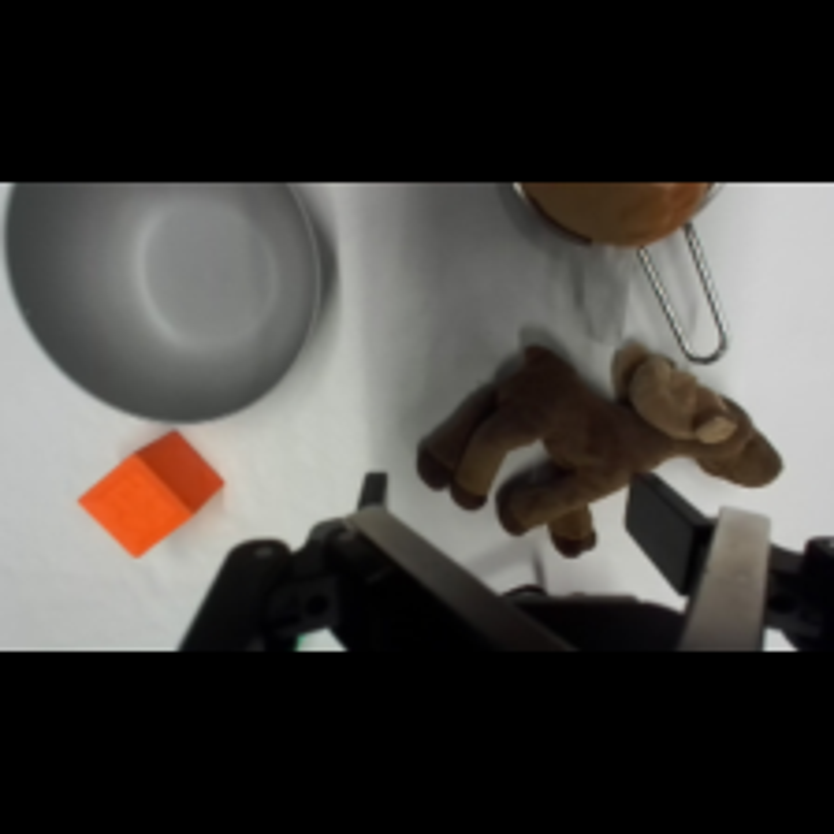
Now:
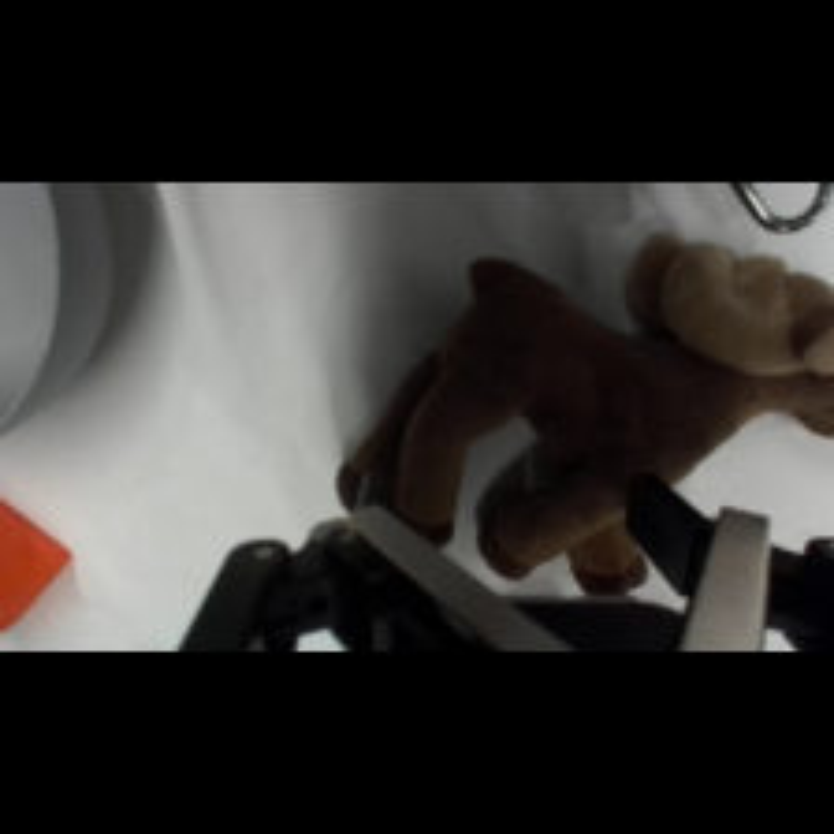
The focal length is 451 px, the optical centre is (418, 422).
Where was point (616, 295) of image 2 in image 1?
[605, 376]
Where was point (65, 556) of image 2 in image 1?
[219, 483]
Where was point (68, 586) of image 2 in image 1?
[218, 503]
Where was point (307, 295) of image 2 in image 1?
[420, 344]
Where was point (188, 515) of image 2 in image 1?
[311, 468]
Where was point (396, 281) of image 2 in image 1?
[476, 345]
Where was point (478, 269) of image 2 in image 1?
[531, 351]
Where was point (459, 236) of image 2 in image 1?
[519, 325]
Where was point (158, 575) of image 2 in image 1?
[281, 504]
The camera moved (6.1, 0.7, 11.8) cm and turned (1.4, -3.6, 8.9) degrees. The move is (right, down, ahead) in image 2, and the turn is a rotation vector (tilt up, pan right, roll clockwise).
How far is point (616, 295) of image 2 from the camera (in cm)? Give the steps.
Same point in image 1: (605, 376)
Lens distortion: small
Corrected for the turn = (605, 376) rotated by (-1.4, 3.6, -8.9) degrees = (630, 355)
Parallax in y = 355 − 295 = 60 px
Pixels from centre = 355 − 422 = -67 px
Depth = (focal length × move down − pixels from centre × move ahead) ÷ parallax = (451 × 0.7 − (-67) × 11.8) ÷ 60 = (315.7 − (-790.6)) ÷ 60 = 1106.3 ÷ 60 = 18.4 cm
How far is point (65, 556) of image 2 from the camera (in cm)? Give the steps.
Same point in image 1: (219, 483)
Lens distortion: small
Corrected for the turn = (219, 483) rotated by (-1.4, 3.6, -8.9) degrees = (263, 520)
Parallax in x = 263 − 65 = 198 px
Pixels from centre = 263 − 418 = -155 px
Depth = (focal length × move right − pixels from centre × move ahead) ÷ parallax = (451 × 6.1 − (-155) × 11.8) ÷ 198 = (2751.1 − (-1829)) ÷ 198 = 4580.1 ÷ 198 = 23.1 cm
